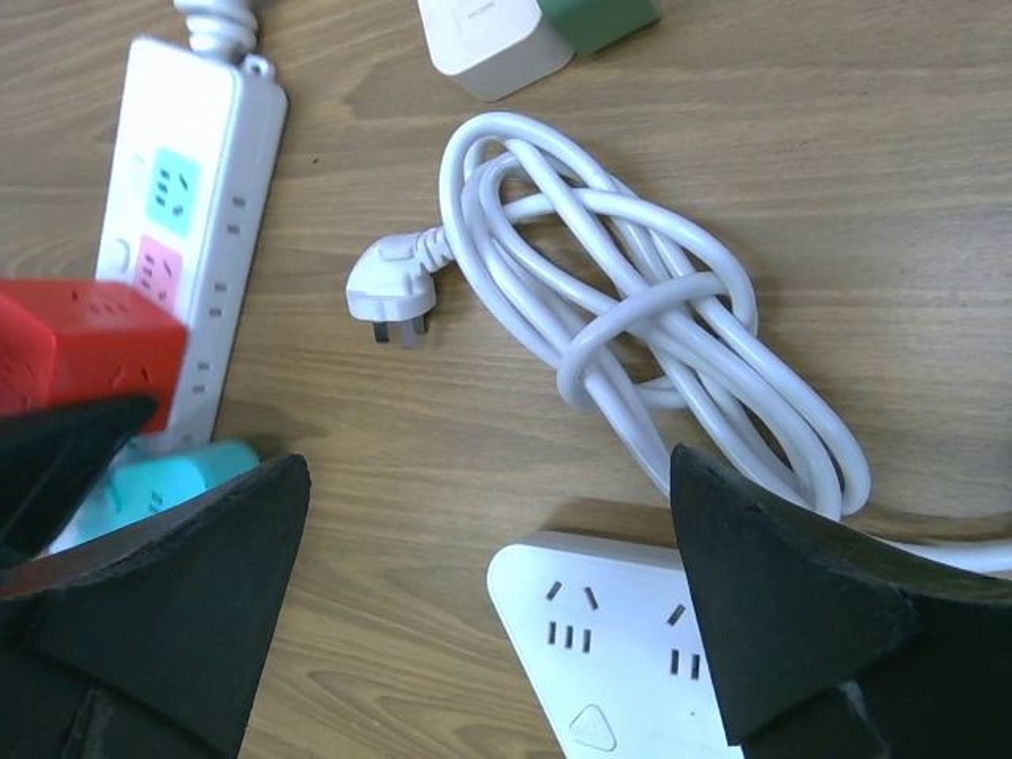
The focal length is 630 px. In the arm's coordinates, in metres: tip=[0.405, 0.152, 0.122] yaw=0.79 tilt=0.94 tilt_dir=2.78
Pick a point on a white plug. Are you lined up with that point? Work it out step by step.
White plug: pixel (494, 46)
Spot straight below the gripper: (618, 425)
Offset right in the picture ≈ -0.030 m
Offset up in the picture ≈ 0.130 m
Picture right, in the arm's axes = (cos(yaw), sin(yaw)) = (cos(0.79), sin(0.79)) = (0.704, 0.710)
Picture up, in the arm's axes = (-sin(yaw), cos(yaw)) = (-0.710, 0.704)
Move = offset right × picture right + offset up × picture up = -0.030 × (0.704, 0.710) + 0.130 × (-0.710, 0.704) = (-0.113, 0.070) m
Goal = tip + move = (0.405, 0.152) + (-0.113, 0.070) = (0.292, 0.222) m
Length of the move = √((-0.113)² + 0.070²) = 0.133 m
Lined up (within 0.02 m)? 0.133 ≥ 0.02, so no
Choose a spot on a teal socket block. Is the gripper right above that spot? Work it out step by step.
Teal socket block: pixel (603, 30)
Spot straight below the gripper: (618, 425)
Offset right in the picture ≈ 0.004 m
Offset up in the picture ≈ 0.131 m
Picture right, in the arm's axes = (cos(yaw), sin(yaw)) = (cos(0.79), sin(0.79)) = (0.704, 0.710)
Picture up, in the arm's axes = (-sin(yaw), cos(yaw)) = (-0.710, 0.704)
Move = offset right × picture right + offset up × picture up = 0.004 × (0.704, 0.710) + 0.131 × (-0.710, 0.704) = (-0.090, 0.095) m
Goal = tip + move = (0.405, 0.152) + (-0.090, 0.095) = (0.315, 0.247) m
Length of the move = √((-0.090)² + 0.095²) = 0.131 m
Lined up (within 0.02 m)? 0.131 ≥ 0.02, so no
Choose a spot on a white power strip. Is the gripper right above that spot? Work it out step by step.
White power strip: pixel (201, 117)
Spot straight below the gripper: (618, 425)
Offset right in the picture ≈ -0.174 m
Offset up in the picture ≈ 0.132 m
Picture right, in the arm's axes = (cos(yaw), sin(yaw)) = (cos(0.79), sin(0.79)) = (0.704, 0.710)
Picture up, in the arm's axes = (-sin(yaw), cos(yaw)) = (-0.710, 0.704)
Move = offset right × picture right + offset up × picture up = -0.174 × (0.704, 0.710) + 0.132 × (-0.710, 0.704) = (-0.216, -0.031) m
Goal = tip + move = (0.405, 0.152) + (-0.216, -0.031) = (0.189, 0.121) m
Length of the move = √((-0.216)² + (-0.031)²) = 0.218 m
Lined up (within 0.02 m)? 0.218 ≥ 0.02, so no
